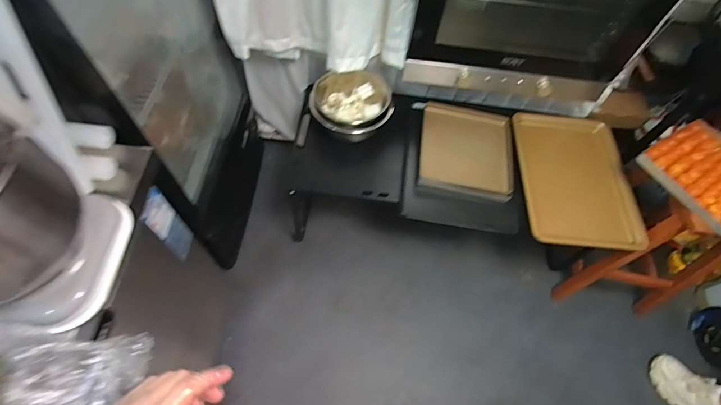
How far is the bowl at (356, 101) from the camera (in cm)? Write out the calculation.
Opposite edges: (307, 106), (394, 106)
True size ~ 27.2 cm
Size in the image = 394 - 307 = 87 px
Focal length ~ 380 px
Distance from the camera = focal length * true size / size in the image = 380 * 27.2 / 87 = 118.8 cm
